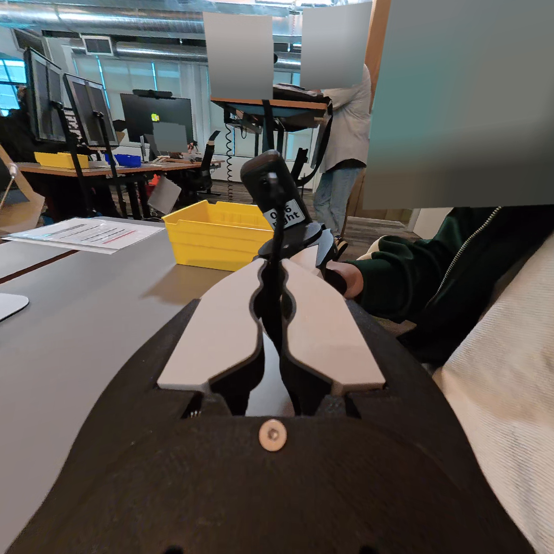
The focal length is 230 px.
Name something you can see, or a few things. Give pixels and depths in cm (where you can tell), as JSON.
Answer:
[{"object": "dark green sleeve", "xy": [404, 278], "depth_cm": 33.6}, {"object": "black cord", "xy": [274, 287]}, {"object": "grey tabletop", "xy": [90, 314], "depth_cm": 33.9}, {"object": "clear sleeve", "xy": [86, 233]}]

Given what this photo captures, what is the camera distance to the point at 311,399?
2.83 inches

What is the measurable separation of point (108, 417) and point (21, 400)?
0.276 meters

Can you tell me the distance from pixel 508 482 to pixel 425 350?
0.152 m

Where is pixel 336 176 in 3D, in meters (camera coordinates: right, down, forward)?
(0.478, -0.800, 1.854)

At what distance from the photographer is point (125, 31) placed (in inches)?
167.19

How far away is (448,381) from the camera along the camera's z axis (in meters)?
0.248

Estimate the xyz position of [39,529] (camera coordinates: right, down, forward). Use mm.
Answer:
(-42, 45, 41)

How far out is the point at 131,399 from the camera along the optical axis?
0.198ft

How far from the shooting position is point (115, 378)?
66 millimetres

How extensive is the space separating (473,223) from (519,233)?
0.083 m

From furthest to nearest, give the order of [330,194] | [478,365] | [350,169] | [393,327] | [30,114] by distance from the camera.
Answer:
[330,194] > [350,169] > [30,114] > [393,327] > [478,365]

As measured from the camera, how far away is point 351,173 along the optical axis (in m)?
1.824

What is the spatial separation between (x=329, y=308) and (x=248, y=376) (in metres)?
0.039

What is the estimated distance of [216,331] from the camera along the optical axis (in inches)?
3.15

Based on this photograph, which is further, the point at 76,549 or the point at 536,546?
the point at 536,546

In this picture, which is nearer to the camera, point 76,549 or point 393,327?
point 76,549

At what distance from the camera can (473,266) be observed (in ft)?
0.847
